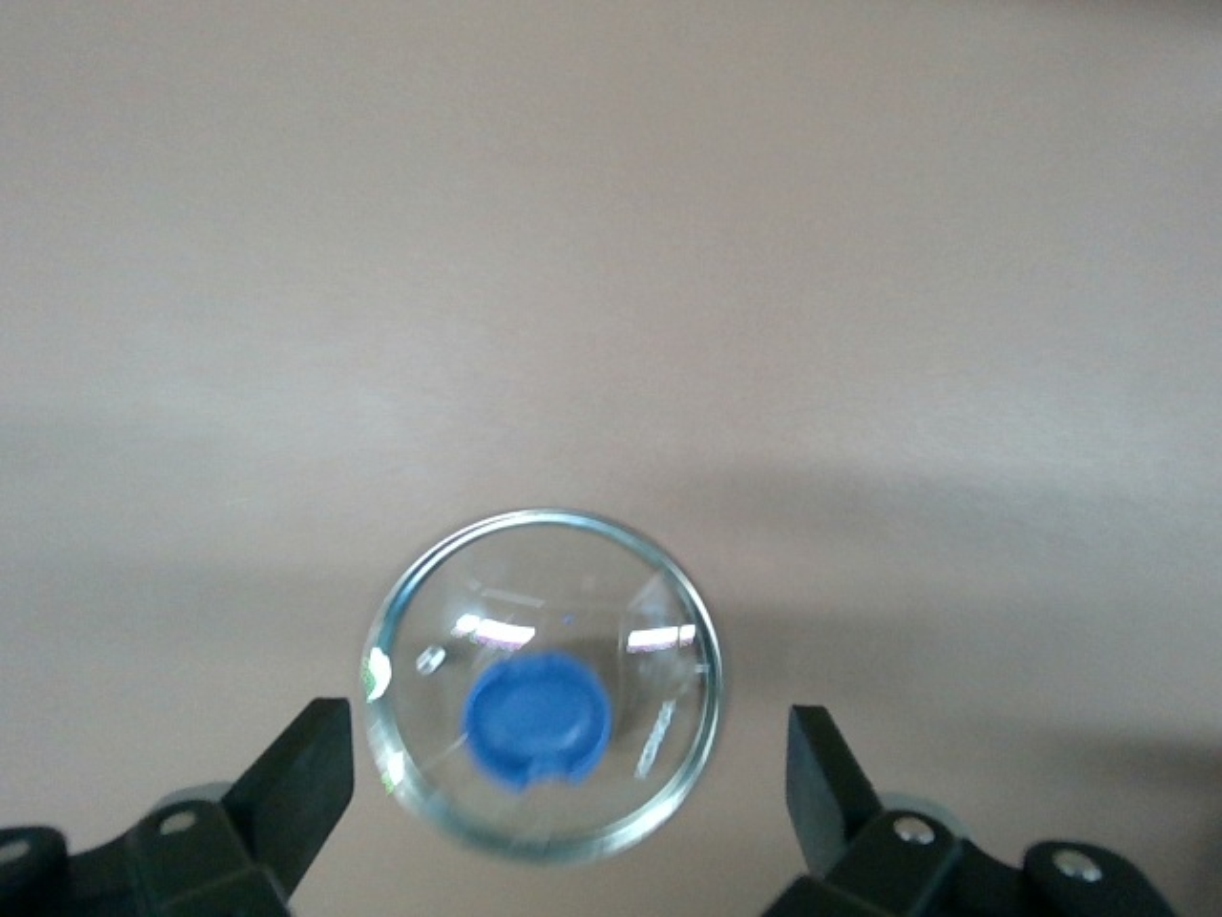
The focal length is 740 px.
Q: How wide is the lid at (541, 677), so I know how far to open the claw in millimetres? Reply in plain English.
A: That'd be about 172 mm.
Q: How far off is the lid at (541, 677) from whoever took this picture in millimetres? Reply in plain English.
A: I'd say 309 mm.
